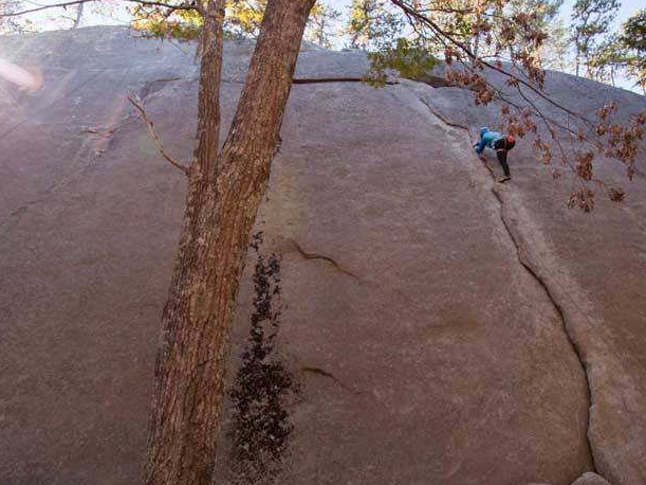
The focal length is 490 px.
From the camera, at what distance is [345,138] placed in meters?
8.39

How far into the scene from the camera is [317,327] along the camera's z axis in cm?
559

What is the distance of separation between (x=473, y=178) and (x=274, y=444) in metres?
4.96

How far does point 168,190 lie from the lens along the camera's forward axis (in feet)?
23.3

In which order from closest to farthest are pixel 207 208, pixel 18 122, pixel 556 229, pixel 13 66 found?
1. pixel 207 208
2. pixel 556 229
3. pixel 18 122
4. pixel 13 66

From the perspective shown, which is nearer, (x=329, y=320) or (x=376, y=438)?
(x=376, y=438)

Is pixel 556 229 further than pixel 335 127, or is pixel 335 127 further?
pixel 335 127

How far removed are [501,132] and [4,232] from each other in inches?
291

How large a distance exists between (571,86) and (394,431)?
8.73 m

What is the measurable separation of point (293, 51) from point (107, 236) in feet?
13.5

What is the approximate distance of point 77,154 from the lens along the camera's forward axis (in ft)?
25.6

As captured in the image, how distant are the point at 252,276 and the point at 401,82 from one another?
592 centimetres

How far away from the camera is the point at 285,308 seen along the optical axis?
576 centimetres

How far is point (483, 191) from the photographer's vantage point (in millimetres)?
7391

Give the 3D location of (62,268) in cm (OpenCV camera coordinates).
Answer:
(-317, 31, 608)

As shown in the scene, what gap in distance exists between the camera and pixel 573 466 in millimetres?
4575

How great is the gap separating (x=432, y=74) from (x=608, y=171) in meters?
4.11

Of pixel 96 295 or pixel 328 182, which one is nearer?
pixel 96 295

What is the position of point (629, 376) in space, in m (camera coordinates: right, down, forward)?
(3.28, 1.43, 5.21)

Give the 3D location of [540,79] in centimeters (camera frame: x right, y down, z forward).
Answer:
(193, -144, 430)

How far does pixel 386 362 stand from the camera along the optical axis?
528 cm

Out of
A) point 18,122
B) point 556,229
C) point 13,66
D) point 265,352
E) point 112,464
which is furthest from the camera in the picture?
point 13,66

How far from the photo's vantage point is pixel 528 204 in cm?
722
